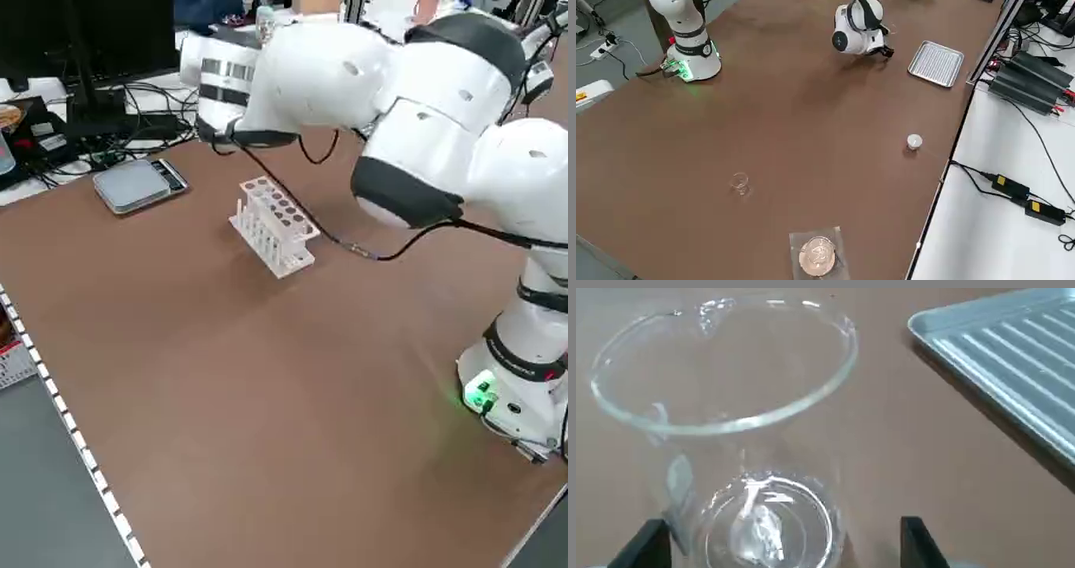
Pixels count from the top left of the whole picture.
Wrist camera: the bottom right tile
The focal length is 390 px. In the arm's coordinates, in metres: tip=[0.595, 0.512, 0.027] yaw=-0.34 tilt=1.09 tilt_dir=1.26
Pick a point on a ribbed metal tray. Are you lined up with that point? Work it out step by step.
Ribbed metal tray: at (1052, 371)
Where the gripper would land if lowered straight down: (792, 547)
Offset right in the image: about 0.171 m
Offset up in the image: about 0.122 m
Image right, in the arm's axes = (cos(yaw), sin(yaw)) = (cos(-0.34), sin(-0.34)) = (0.943, -0.333)
Image up, in the arm's axes = (-sin(yaw), cos(yaw)) = (0.333, 0.943)
Move = offset right * image right + offset up * image up = 0.171 * (0.943, -0.333) + 0.122 * (0.333, 0.943) = (0.202, 0.058) m
Target = tip + move = (0.595, 0.512) + (0.202, 0.058) = (0.797, 0.570) m
Distance to move = sqrt(0.202^2 + 0.058^2) = 0.210 m
Lined up (within 0.02 m)? 0.210 >= 0.02, so no
